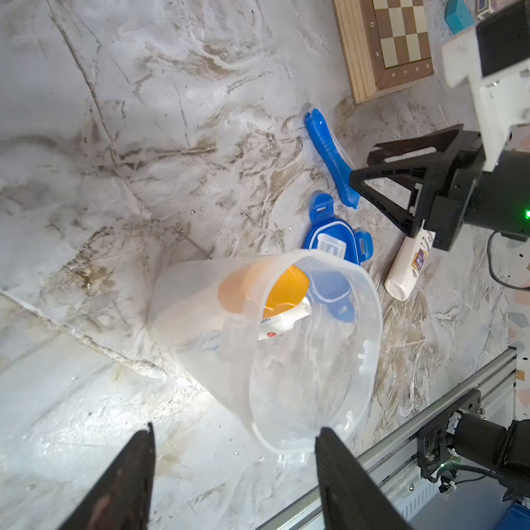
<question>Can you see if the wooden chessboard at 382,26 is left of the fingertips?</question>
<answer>no</answer>
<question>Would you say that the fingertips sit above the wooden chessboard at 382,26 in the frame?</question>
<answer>no</answer>
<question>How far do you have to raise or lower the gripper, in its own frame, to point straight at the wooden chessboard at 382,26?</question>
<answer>6.5 inches up</answer>
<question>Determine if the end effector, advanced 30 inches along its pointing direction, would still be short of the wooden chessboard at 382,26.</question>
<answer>no</answer>
